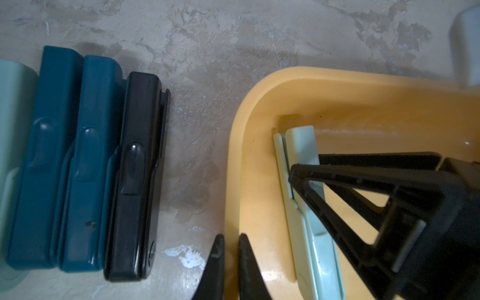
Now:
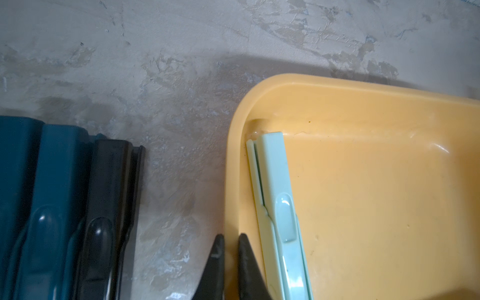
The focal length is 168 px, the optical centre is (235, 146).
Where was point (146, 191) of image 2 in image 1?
[171, 134]
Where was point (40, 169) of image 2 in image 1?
[83, 95]
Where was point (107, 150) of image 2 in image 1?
[140, 83]
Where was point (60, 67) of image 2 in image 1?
[94, 15]
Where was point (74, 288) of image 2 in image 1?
[112, 201]
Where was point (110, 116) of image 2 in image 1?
[139, 63]
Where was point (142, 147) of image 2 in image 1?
[168, 91]
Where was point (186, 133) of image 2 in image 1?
[208, 83]
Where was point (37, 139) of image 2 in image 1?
[79, 70]
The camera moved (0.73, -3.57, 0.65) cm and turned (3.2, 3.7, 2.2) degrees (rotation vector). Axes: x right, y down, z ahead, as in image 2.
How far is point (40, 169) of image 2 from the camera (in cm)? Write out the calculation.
In image 1: (83, 95)
Lens distortion: small
Without the rotation = (83, 95) rotated by (-3.2, -3.7, -2.2) degrees = (63, 109)
Parallax in y = 109 − 169 = -60 px
Pixels from centre = 109 − 146 = -37 px
Depth = (focal length × move down − pixels from centre × move ahead) / parallax = (168 × (-3.57) − (-37) × 0.65) / (-60) = (-599.76 − (-24.05)) / (-60) = -575.71 / (-60) = 9.6 cm
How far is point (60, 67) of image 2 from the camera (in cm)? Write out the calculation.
In image 1: (94, 15)
Lens distortion: small, but non-square pixels can throw off triangulation
Depth by eye ≈ 14.4 cm
